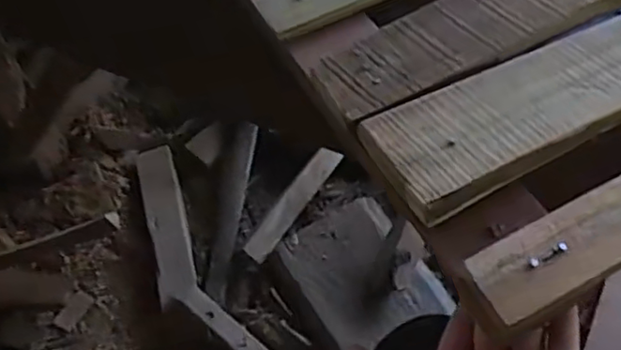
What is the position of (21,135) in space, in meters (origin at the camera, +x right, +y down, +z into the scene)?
(-0.493, -0.068, 1.167)

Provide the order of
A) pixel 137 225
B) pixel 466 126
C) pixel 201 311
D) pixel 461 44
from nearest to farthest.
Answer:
pixel 466 126
pixel 461 44
pixel 201 311
pixel 137 225

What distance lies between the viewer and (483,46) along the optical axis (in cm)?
39.5

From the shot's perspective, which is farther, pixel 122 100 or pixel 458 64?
pixel 122 100

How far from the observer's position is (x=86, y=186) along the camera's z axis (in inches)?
50.21

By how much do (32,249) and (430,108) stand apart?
3.258 feet

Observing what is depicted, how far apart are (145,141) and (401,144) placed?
103.7 cm

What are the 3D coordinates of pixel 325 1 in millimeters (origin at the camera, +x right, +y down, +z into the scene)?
(11, -126, 473)

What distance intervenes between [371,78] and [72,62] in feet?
2.97

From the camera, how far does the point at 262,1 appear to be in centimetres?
47.6

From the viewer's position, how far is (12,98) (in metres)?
1.13

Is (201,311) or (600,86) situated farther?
(201,311)

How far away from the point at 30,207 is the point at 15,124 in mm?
179

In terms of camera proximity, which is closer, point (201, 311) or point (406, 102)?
point (406, 102)

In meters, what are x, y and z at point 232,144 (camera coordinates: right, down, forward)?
(-0.149, -0.060, 1.272)

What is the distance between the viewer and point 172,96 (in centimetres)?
128.7

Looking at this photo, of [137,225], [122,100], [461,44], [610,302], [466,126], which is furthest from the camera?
[122,100]

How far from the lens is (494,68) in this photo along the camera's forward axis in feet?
1.24

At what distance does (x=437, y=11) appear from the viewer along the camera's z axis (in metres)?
0.42

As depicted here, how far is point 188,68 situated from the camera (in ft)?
4.24

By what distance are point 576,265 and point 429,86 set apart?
0.14 m

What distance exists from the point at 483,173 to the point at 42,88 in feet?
3.27

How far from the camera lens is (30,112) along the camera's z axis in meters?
1.16
